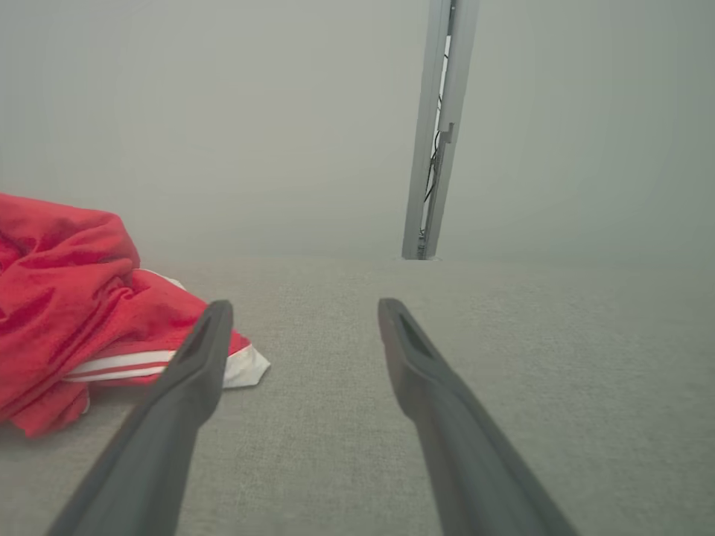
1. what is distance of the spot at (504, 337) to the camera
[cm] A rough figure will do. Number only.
32
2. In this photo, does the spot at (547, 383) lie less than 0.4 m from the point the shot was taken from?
Yes.
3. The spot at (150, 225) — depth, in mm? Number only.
748
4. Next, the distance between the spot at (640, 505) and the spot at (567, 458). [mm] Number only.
38
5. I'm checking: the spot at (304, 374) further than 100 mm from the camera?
Yes.
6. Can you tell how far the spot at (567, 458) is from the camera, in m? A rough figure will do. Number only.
0.22
